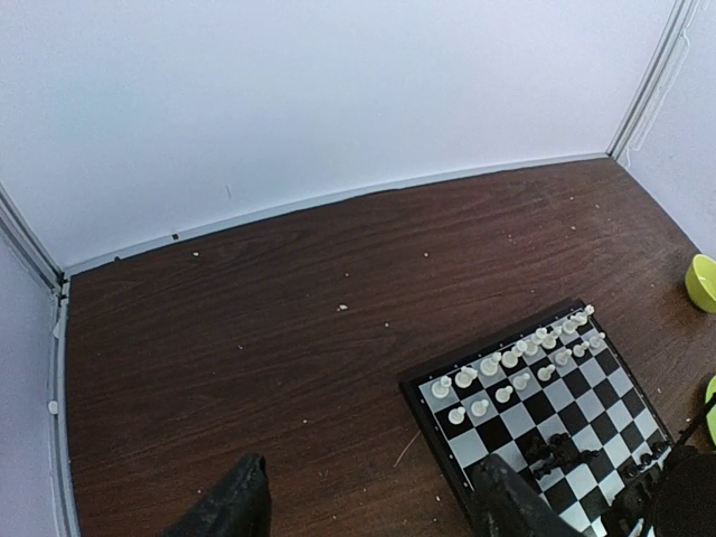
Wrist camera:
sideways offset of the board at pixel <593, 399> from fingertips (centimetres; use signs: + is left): -26
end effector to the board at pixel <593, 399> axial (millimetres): 220
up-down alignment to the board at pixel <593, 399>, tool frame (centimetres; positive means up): -19
